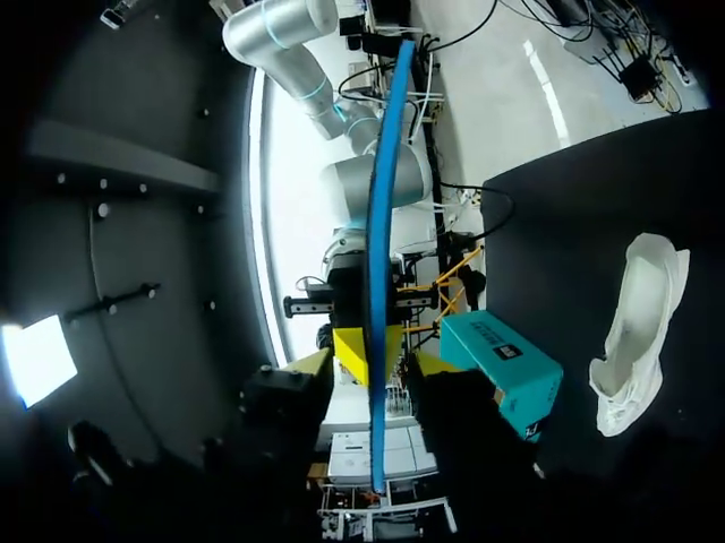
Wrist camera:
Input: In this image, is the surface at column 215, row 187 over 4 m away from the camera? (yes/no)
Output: No
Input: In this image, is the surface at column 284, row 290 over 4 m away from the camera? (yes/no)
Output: No
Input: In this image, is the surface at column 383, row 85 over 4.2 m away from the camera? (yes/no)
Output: No
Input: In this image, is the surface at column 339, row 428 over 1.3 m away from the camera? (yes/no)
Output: Yes
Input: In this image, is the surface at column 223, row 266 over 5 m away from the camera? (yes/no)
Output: No
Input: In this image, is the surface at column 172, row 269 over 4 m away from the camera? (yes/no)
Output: No
